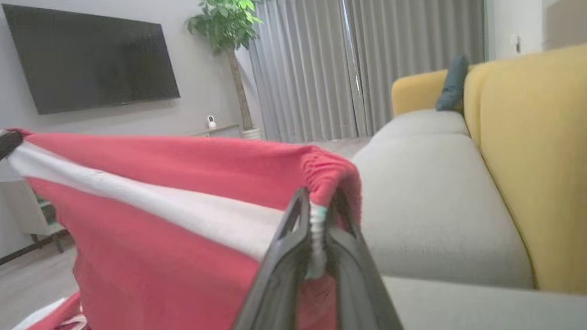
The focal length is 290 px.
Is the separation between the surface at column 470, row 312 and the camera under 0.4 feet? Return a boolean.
false
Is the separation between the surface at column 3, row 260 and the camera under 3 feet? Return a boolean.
false
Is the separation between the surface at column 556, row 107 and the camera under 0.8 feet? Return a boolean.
false
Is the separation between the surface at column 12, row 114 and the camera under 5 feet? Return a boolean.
false
